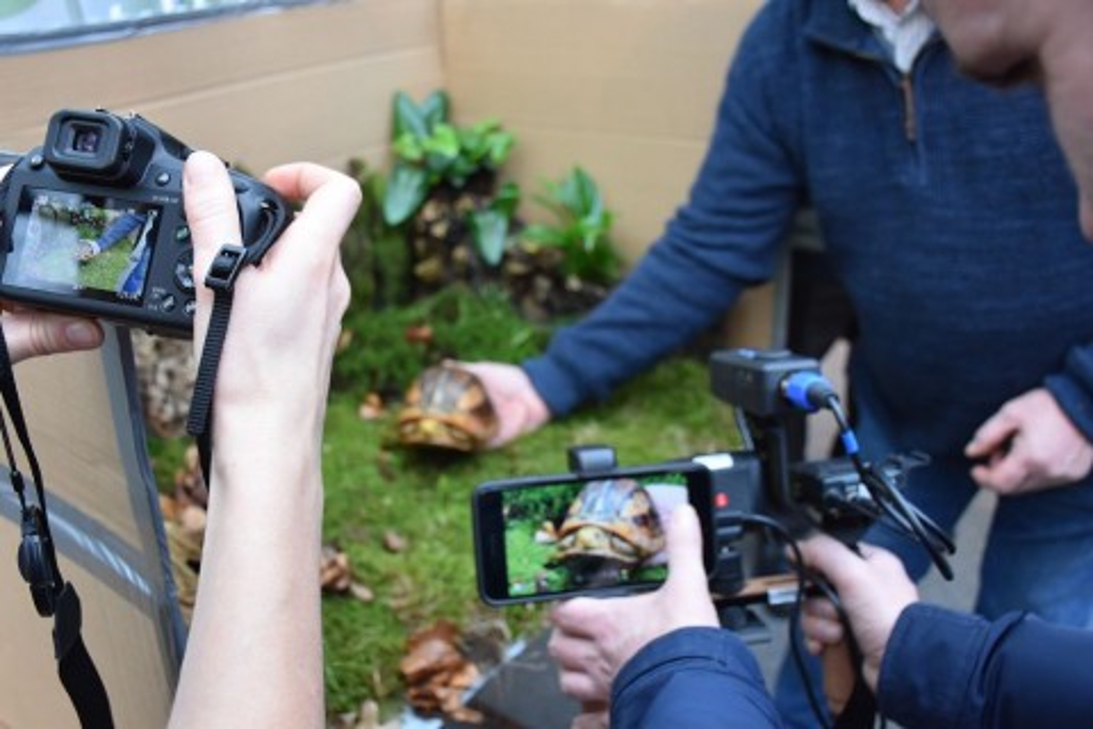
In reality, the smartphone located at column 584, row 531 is 71 millimetres wide.
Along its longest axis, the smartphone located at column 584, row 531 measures 140 millimetres.
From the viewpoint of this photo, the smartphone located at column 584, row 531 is 902 millimetres away.
